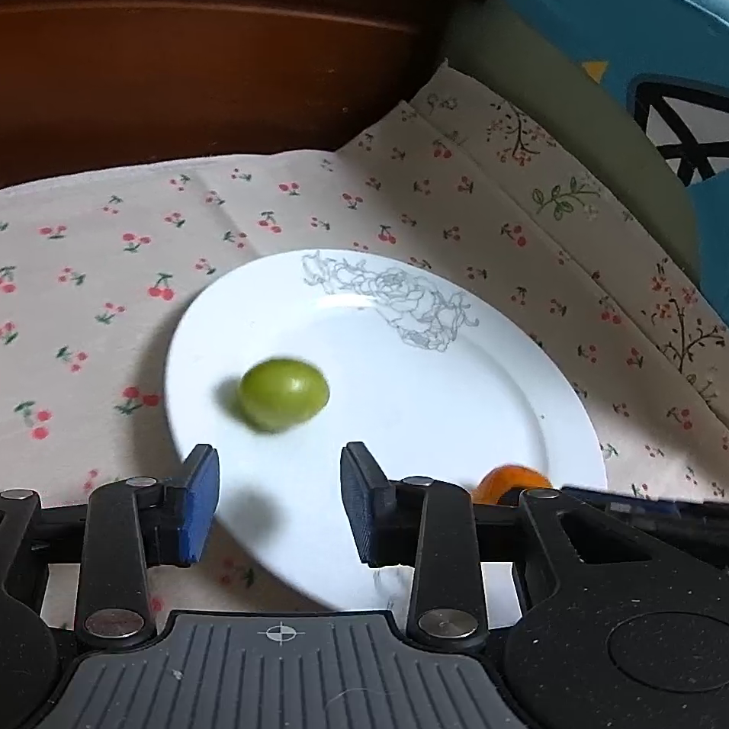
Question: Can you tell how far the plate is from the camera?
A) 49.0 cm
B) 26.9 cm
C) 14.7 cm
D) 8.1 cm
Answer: B)

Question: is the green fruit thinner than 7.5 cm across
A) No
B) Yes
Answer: B)

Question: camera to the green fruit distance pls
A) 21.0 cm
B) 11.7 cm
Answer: A)

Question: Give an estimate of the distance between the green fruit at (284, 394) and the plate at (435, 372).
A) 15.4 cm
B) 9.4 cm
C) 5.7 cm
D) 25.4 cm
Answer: B)

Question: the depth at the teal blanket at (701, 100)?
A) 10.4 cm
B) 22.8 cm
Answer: B)

